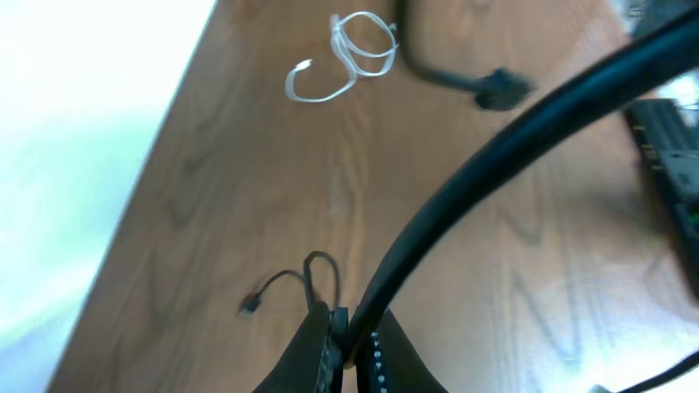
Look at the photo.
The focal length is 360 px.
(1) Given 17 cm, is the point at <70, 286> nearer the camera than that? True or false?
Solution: False
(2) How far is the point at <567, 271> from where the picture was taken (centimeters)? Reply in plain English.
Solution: Seen from the camera, the point at <567, 271> lies at a depth of 42.1 cm.
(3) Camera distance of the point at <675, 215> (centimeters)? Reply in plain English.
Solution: The distance from the camera to the point at <675, 215> comes out to 43.2 cm.
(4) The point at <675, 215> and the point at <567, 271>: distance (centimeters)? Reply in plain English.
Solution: In the real scene, the point at <675, 215> and the point at <567, 271> are separated by 15.6 cm, point to point.
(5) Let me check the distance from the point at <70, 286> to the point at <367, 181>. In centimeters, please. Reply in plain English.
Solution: Measured in 3D, the distance from the point at <70, 286> to the point at <367, 181> is 39.6 cm.
